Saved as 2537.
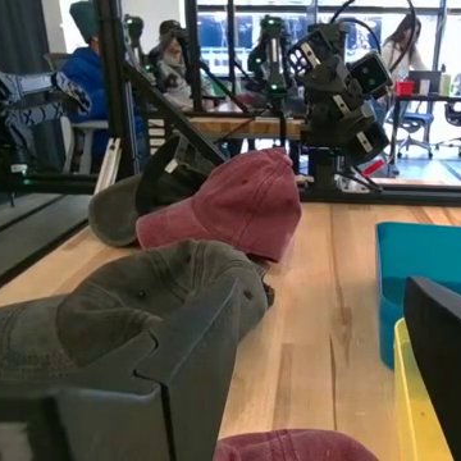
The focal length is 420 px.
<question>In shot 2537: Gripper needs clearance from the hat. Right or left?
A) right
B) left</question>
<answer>A)</answer>
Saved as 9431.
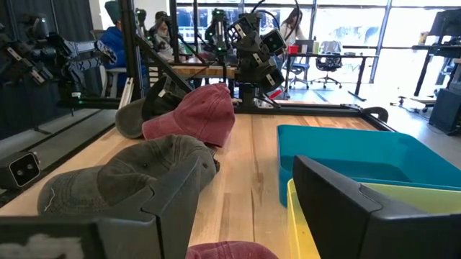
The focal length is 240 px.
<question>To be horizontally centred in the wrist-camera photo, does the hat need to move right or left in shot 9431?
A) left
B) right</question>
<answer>B)</answer>
